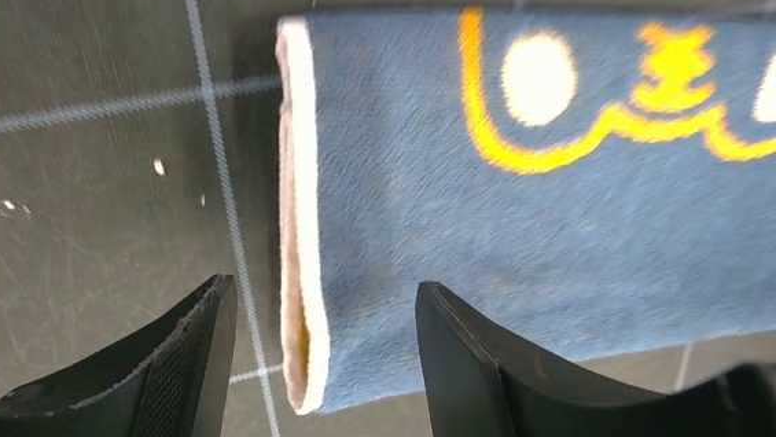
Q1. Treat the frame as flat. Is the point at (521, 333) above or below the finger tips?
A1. below

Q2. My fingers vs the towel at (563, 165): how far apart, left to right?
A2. 7.9 centimetres to the right

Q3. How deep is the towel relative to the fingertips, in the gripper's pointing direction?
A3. 4.7 centimetres

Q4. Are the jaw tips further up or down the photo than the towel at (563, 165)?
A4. down

